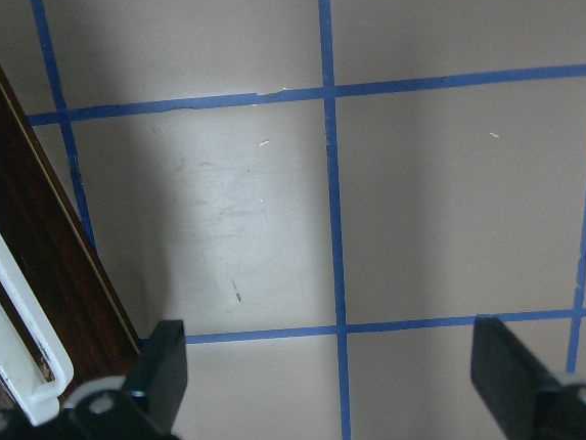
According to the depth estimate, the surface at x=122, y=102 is 41.7 centimeters from the camera.
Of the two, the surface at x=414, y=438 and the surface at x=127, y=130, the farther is the surface at x=414, y=438.
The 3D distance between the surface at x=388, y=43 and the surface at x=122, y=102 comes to 23.4 centimeters.
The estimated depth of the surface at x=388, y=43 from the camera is 40.0 centimeters.
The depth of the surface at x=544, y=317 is 48.3 centimeters.
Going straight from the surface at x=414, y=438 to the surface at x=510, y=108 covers 36.2 centimeters.
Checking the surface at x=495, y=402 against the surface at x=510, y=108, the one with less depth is the surface at x=495, y=402.
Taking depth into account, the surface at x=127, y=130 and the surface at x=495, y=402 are 38.0 centimeters apart.
